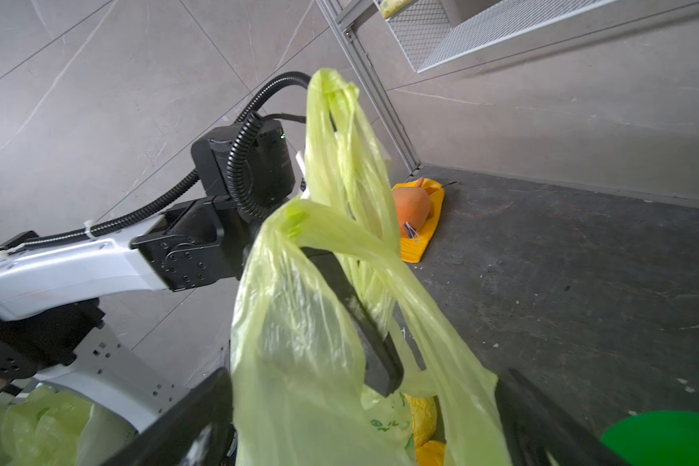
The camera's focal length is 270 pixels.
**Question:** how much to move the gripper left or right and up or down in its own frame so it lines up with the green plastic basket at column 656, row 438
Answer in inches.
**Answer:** Shift 7.7 inches right and 4.6 inches down.

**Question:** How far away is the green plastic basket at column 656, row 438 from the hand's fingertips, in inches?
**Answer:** Something like 9.2 inches.

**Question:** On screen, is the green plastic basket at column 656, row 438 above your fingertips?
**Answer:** No.

